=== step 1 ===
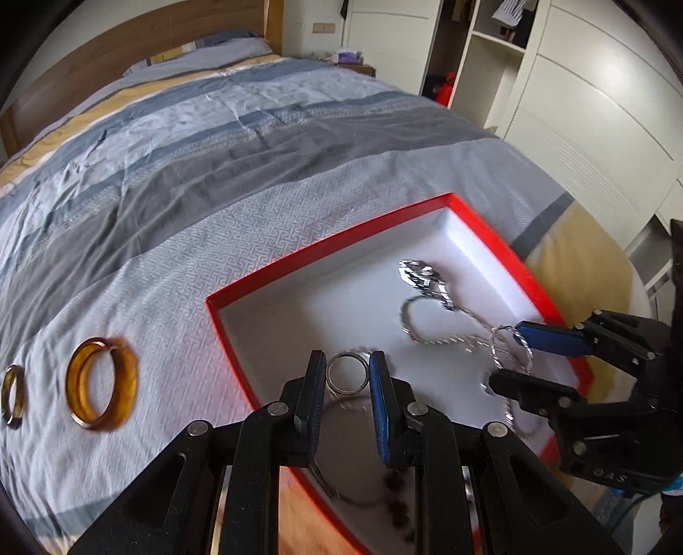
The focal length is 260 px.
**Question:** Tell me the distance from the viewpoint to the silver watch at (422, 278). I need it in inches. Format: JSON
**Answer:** {"answer_in": 7.4}

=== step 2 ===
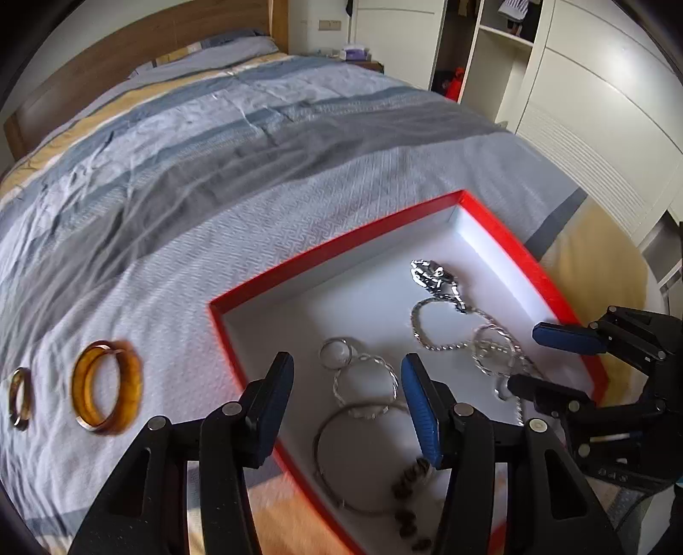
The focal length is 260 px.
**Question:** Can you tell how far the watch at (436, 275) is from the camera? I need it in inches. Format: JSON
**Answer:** {"answer_in": 7.0}

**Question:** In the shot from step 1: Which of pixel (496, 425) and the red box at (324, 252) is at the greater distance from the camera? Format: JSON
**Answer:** {"answer": "red box at (324, 252)"}

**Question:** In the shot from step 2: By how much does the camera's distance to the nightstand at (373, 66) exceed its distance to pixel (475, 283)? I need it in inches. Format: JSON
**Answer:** {"answer_in": 38.7}

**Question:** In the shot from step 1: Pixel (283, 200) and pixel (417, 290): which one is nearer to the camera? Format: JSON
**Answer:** {"answer": "pixel (417, 290)"}

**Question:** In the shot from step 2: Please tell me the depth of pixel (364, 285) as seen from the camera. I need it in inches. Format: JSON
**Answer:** {"answer_in": 7.1}

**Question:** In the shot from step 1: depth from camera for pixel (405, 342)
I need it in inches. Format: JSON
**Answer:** {"answer_in": 6.8}

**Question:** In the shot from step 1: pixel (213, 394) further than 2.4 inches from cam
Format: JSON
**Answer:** {"answer": true}

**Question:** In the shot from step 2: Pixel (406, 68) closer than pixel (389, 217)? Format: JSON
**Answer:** {"answer": false}

